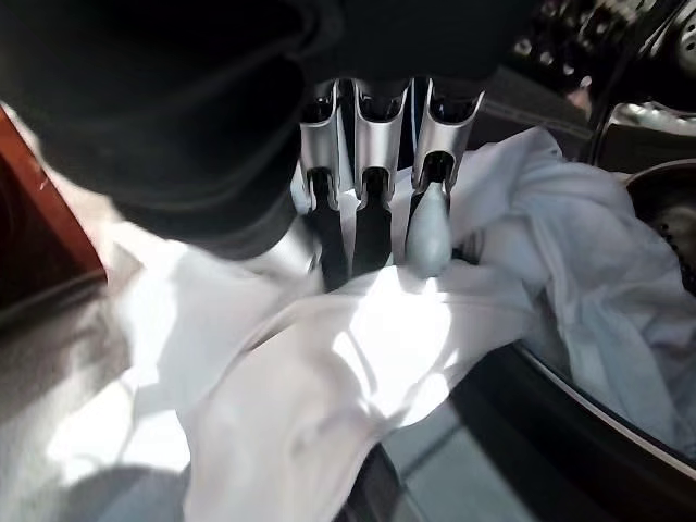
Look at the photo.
[request] what is distance of pixel <266, 201> to the camera
Tell me briefly.
[reply] Depth: 8.4 cm.
[request] Say the depth of pixel <45, 384>. Answer in a sentence.
[reply] The depth is 53.6 cm.
[request] Depth to pixel <257, 216>, please. Tell me briefly.
[reply] Roughly 8.7 cm from the viewpoint.
[request] How far is pixel <266, 201> to pixel <589, 157>? Tell me briefly.
[reply] approx 45.3 cm
